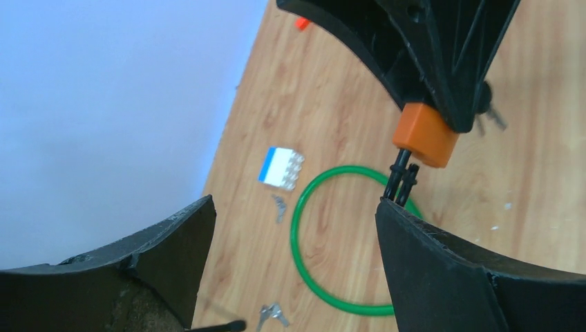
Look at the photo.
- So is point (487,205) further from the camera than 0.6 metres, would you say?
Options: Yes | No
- No
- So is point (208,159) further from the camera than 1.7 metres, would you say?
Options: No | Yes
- No
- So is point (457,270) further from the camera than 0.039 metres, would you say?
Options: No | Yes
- Yes
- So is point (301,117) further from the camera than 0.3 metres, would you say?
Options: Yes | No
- Yes
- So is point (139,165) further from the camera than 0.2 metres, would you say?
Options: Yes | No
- Yes
